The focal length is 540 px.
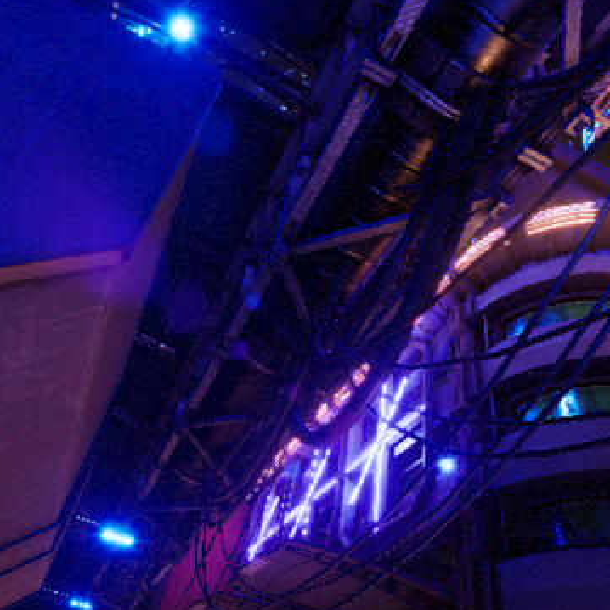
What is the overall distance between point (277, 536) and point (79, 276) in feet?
72.3

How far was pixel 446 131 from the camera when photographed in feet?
19.6

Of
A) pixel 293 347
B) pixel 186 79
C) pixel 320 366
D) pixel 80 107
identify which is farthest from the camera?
pixel 293 347

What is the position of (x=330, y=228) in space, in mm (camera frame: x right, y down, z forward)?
(314, -969, 7499)

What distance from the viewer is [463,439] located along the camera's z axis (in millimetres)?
13910

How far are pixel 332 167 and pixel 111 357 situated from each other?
11.1 ft

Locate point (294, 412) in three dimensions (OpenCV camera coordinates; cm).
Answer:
(-15, 150, 732)

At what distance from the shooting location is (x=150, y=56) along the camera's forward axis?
5230 millimetres

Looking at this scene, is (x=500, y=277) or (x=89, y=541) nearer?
(x=500, y=277)

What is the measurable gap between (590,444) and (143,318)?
15.3 m

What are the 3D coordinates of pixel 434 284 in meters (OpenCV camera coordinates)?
(1.26, -0.16, 5.54)

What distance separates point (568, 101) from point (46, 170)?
3.52 metres

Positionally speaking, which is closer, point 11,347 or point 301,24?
point 11,347

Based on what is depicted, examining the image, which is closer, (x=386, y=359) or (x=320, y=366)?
(x=386, y=359)

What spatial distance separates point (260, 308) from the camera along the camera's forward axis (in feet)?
29.6

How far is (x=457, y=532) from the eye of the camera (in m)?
13.2

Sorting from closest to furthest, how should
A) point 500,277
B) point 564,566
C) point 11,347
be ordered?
point 11,347 < point 564,566 < point 500,277

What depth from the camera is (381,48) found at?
5.75 m

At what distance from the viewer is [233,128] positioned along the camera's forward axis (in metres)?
12.0

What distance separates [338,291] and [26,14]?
456 centimetres

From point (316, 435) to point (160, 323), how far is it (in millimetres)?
11573

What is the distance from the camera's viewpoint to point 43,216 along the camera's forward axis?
137 inches

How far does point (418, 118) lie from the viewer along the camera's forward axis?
626 cm
